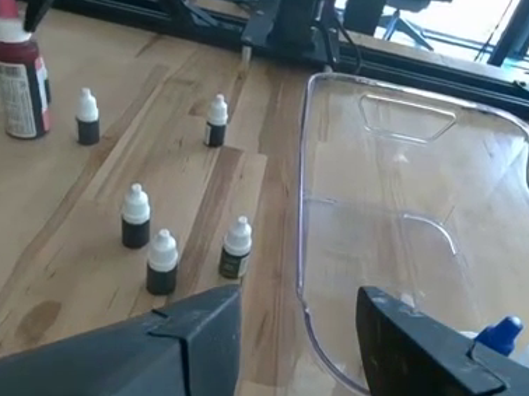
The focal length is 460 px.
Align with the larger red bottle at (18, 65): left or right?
left
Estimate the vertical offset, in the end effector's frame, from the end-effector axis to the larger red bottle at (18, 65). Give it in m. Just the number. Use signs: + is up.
0.050
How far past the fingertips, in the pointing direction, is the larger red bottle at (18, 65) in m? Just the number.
0.263
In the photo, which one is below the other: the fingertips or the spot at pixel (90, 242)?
the fingertips
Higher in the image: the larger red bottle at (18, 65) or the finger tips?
the larger red bottle at (18, 65)
